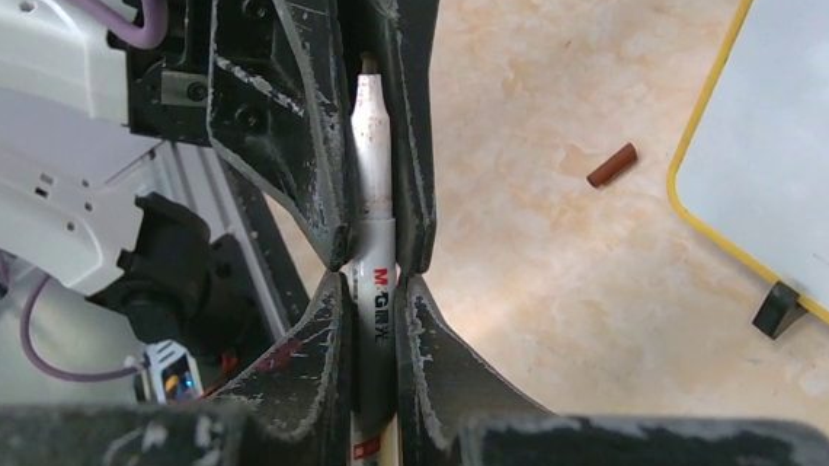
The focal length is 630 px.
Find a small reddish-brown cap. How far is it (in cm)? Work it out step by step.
Pixel: (611, 163)
Edge pixels: (590, 186), (636, 149)
Span in the image = sqrt((636 - 590)**2 + (186 - 149)**2) = 59 px
Physical span ~ 4.3 cm
Distance = focal length * physical span / span in the image = 630 * 4.3 / 59 = 45.9 cm
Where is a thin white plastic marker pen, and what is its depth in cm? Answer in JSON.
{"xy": [370, 174], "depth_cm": 12.7}
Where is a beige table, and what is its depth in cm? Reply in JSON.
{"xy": [538, 239], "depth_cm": 47.2}
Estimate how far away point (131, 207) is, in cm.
42.9
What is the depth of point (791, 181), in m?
0.339
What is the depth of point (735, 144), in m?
0.362
